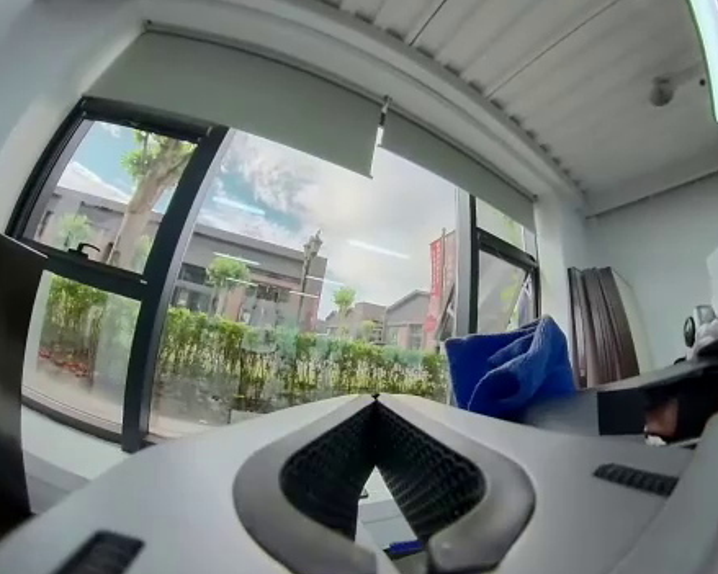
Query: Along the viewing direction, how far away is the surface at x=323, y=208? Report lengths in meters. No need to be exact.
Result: Along the camera's viewing axis, the surface at x=323, y=208 is 1.29 m out.
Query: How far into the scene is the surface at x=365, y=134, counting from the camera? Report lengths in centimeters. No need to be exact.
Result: The depth of the surface at x=365, y=134 is 136 cm.
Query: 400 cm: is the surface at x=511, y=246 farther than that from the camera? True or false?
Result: false
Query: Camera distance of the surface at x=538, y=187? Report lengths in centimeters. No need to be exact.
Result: Seen from the camera, the surface at x=538, y=187 lies at a depth of 199 cm.
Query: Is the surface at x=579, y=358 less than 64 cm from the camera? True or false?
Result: false
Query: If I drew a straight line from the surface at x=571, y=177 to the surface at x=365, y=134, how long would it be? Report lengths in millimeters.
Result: A string stretched from the surface at x=571, y=177 to the surface at x=365, y=134 would measure 2470 mm.
